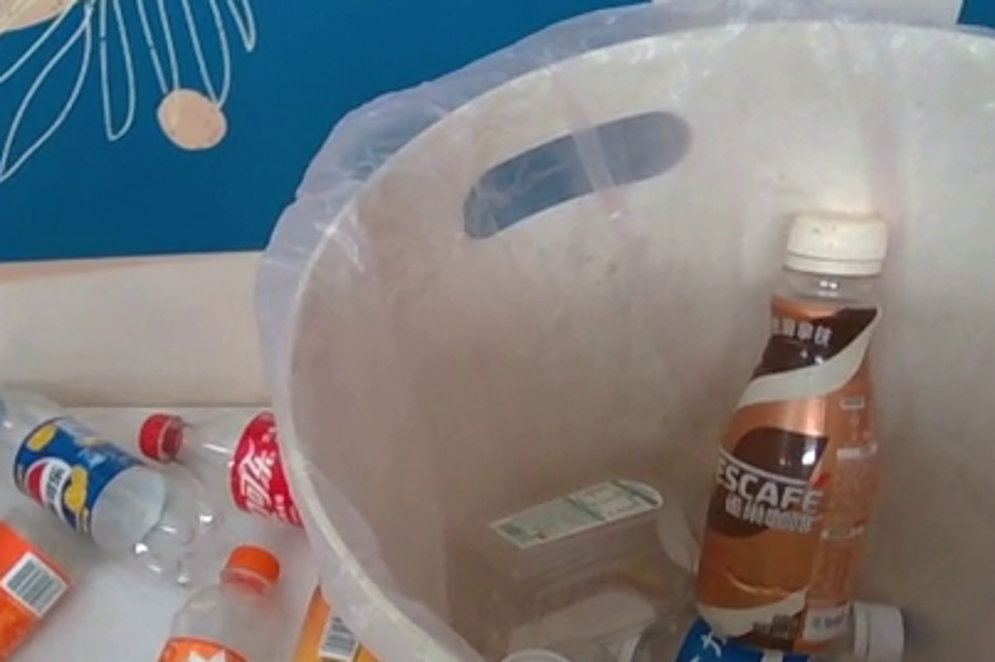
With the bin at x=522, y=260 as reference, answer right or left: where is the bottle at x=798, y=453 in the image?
Right.
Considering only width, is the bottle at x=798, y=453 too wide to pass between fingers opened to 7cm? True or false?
False.
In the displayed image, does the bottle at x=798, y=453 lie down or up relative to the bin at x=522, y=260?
Down.
